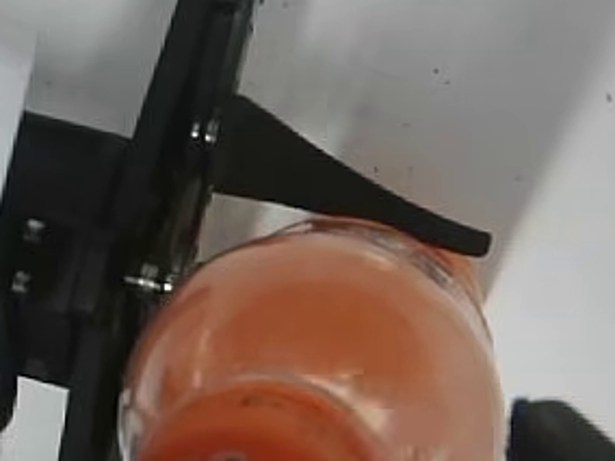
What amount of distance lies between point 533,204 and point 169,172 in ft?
0.424

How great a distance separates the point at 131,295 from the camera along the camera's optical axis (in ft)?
0.804

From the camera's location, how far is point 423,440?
0.445 feet

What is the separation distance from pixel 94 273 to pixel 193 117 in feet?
0.160

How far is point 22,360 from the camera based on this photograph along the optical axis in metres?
0.252

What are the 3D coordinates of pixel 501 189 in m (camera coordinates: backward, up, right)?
(-0.334, 0.013, 0.060)

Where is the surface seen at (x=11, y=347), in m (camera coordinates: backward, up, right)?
(-0.247, -0.027, -0.069)

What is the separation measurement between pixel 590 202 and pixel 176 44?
142 mm

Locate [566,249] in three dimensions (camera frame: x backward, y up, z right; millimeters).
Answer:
(-333, -6, 80)

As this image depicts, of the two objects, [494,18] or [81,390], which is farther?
[494,18]

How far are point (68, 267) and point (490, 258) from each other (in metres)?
0.150

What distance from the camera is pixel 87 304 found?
234 mm

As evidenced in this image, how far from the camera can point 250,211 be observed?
0.343m

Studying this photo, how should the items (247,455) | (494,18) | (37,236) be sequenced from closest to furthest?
(247,455) → (37,236) → (494,18)

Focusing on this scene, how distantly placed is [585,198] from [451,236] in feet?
0.304

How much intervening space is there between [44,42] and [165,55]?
0.108 m

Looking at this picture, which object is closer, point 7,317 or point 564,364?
point 7,317

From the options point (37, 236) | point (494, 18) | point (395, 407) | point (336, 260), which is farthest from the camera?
point (494, 18)

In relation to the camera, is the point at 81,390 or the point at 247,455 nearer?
the point at 247,455

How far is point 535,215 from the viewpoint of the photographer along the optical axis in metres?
0.333

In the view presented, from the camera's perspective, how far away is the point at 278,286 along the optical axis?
15.2cm

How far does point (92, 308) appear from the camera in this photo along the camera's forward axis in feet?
0.767

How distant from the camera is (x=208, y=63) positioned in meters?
0.263
